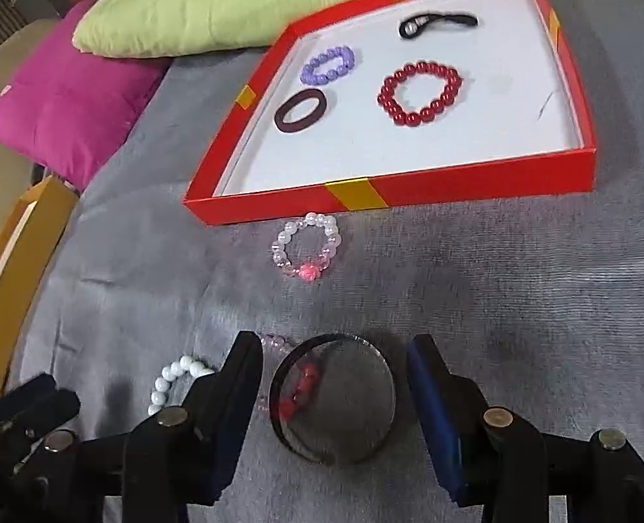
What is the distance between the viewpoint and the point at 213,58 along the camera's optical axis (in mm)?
497

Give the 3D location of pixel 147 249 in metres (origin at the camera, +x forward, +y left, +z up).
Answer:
(0.324, 0.152, 0.009)

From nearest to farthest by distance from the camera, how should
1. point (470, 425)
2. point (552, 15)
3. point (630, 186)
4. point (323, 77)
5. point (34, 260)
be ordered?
point (470, 425) < point (630, 186) < point (552, 15) < point (323, 77) < point (34, 260)

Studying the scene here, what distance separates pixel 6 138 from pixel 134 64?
1.005ft

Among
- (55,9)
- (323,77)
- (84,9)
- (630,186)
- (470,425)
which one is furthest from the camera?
(55,9)

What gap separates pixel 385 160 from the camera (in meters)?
0.234

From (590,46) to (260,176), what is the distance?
0.883 feet

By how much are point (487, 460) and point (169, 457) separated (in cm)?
6.3

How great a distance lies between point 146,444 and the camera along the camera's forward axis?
71 mm

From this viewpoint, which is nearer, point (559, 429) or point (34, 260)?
point (559, 429)

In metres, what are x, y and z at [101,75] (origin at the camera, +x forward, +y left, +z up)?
(0.504, 0.350, 0.286)

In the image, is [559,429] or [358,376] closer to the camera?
[559,429]

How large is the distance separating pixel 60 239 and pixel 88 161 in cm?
12.5

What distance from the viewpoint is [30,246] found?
0.455m

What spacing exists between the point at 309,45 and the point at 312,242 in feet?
0.886

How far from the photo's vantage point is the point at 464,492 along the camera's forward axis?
2.49 inches

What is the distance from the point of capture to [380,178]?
0.194m

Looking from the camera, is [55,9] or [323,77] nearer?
[323,77]

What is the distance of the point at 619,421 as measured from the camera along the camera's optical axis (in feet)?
0.359

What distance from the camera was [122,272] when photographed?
0.327 metres

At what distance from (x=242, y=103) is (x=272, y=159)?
0.081 metres

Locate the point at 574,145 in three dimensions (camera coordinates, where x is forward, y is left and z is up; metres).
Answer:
(0.175, -0.135, 0.060)

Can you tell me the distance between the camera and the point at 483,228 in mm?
182
